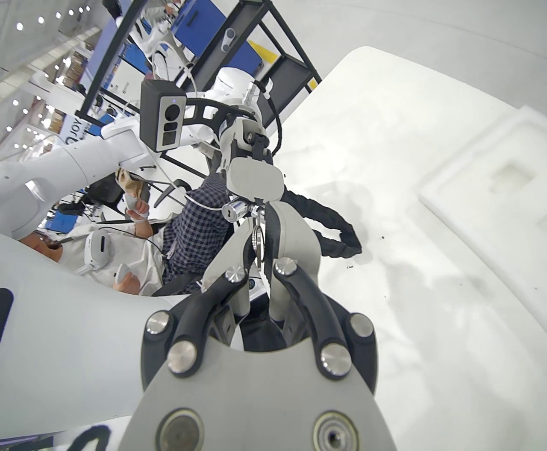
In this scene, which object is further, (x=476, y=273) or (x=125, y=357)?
(x=125, y=357)

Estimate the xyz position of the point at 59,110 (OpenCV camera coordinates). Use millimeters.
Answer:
(-4468, -2279, 4049)

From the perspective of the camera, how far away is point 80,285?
0.328m

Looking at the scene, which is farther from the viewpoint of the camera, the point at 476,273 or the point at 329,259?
the point at 329,259

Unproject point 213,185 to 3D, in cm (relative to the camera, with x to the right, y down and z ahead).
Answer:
(-20.6, -11.6, 77.6)

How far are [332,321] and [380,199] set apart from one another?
16.11 inches

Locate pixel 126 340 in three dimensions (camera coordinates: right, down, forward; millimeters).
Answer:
(-232, 205, 321)

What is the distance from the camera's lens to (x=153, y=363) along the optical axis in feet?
0.199

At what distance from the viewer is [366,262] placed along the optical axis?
39.4 cm

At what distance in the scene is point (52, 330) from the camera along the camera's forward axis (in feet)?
0.852

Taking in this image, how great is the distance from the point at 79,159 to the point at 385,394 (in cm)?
67.9

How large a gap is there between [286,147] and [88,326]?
1.951 feet

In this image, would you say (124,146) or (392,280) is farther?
(124,146)

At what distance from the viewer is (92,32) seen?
4077mm

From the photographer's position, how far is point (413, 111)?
0.410m

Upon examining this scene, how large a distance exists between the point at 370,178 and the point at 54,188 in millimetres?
610

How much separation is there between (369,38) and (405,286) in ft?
5.447

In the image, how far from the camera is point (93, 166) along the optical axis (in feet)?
1.250

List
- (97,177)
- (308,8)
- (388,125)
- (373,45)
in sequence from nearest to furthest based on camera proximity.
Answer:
1. (97,177)
2. (388,125)
3. (373,45)
4. (308,8)

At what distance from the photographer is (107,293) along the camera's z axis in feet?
1.173

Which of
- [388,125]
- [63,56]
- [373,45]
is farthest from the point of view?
[63,56]

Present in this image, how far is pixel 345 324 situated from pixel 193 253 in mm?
761

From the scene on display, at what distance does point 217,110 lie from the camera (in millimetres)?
273
